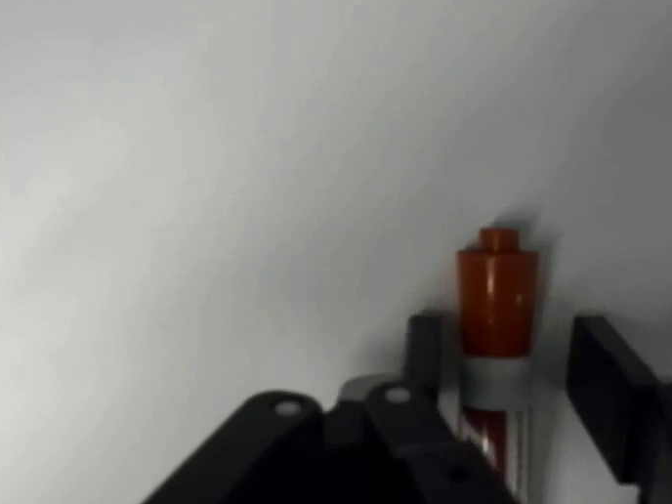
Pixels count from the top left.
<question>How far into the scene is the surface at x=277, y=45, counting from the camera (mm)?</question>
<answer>161</answer>
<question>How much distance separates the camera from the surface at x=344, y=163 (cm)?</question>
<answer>16.3</answer>
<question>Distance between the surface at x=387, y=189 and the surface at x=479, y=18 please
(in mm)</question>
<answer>43</answer>
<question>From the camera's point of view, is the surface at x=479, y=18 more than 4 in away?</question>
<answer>Yes.</answer>
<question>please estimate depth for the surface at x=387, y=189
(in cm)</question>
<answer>16.3</answer>
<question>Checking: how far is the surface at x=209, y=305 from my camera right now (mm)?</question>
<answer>165</answer>
